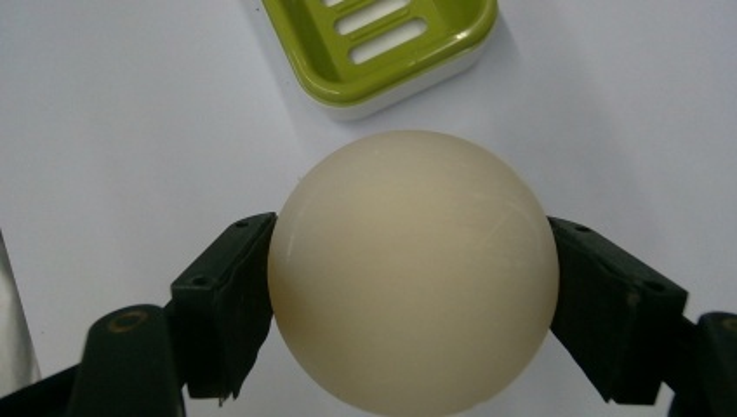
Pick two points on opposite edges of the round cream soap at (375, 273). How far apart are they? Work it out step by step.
True size ≈ 6.2 cm
Endpoints: (268, 273), (557, 273)
Size in the image = 557 − 268 = 289 px
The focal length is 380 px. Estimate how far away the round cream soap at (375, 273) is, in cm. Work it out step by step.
Depth = focal length × true size ÷ size in the image = 380 × 6.2 ÷ 289 = 8.2 cm
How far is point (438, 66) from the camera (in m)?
0.162
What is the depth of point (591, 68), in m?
0.189
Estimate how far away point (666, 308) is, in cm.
6.3
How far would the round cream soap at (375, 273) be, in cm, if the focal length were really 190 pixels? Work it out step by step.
Depth = focal length × true size ÷ size in the image = 190 × 6.2 ÷ 289 = 4.1 cm
